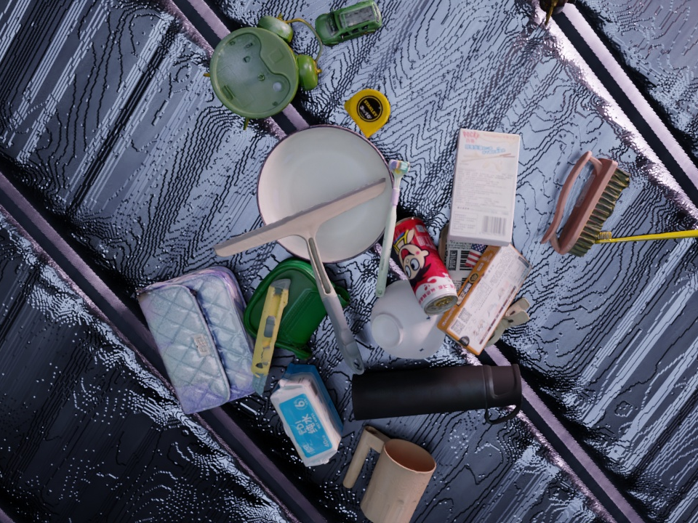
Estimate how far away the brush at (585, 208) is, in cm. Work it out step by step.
Opposite edges: (610, 159), (558, 253)
Physical size across the view ≈ 14.9 cm
Size in the image = sqrt((610 - 558)^2 + (253 - 159)^2) = 107 px
Focal length ≈ 670 px
Distance = focal length * physical size / size in the image = 670 * 14.9 / 107 = 93.3 cm
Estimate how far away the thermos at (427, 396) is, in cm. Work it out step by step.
Opposite edges: (352, 395), (521, 388)
Physical size across the view ≈ 24.8 cm
Size in the image = sqrt((521 - 352)^2 + (395 - 388)^2) = 169 px
Distance = focal length * physical size / size in the image = 670 * 24.8 / 169 = 98.3 cm
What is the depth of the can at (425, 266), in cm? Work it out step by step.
Opposite edges: (401, 220), (445, 311)
Physical size across the view ≈ 13.9 cm
Size in the image = sqrt((445 - 401)^2 + (311 - 220)^2) = 101 px
Distance = focal length * physical size / size in the image = 670 * 13.9 / 101 = 92.2 cm
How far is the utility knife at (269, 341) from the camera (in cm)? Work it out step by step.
Opposite edges: (283, 278), (255, 391)
Physical size across the view ≈ 16.1 cm
Size in the image = sqrt((283 - 255)^2 + (391 - 278)^2) = 116 px
Distance = focal length * physical size / size in the image = 670 * 16.1 / 116 = 93.0 cm
